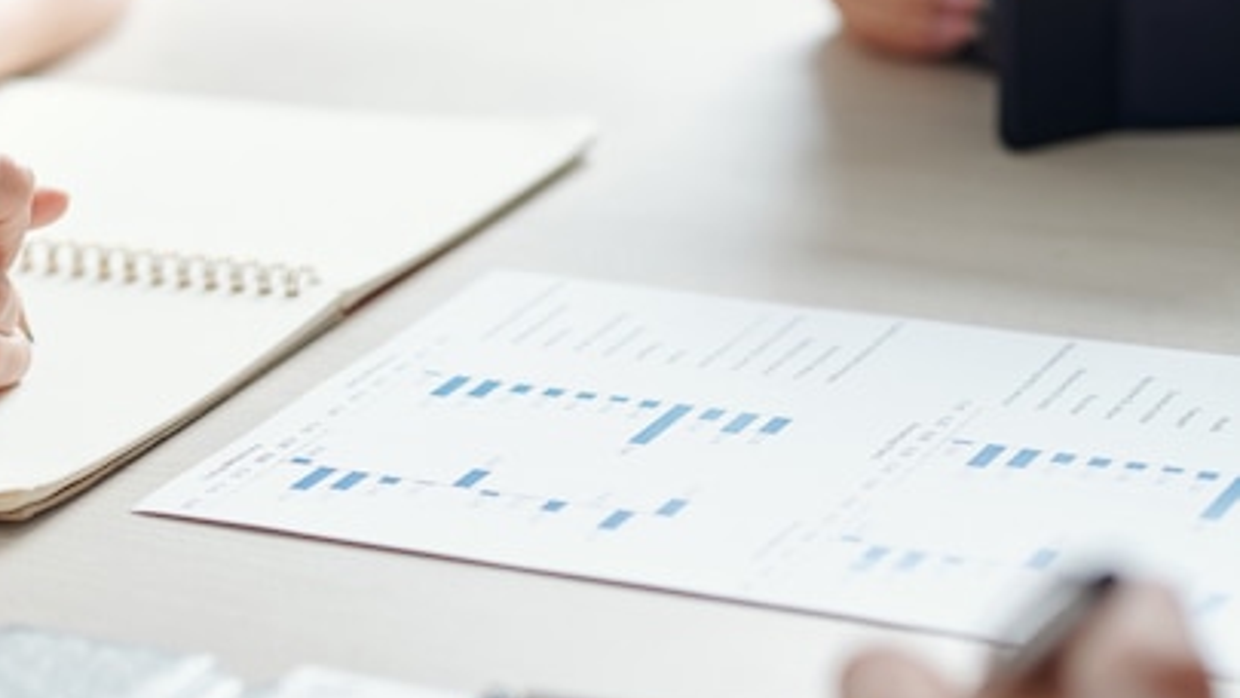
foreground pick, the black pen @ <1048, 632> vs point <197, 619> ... the black pen @ <1048, 632>
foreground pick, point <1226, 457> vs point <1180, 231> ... point <1226, 457>
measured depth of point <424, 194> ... 136.7 cm
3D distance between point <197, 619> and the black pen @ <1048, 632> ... 22.8 cm
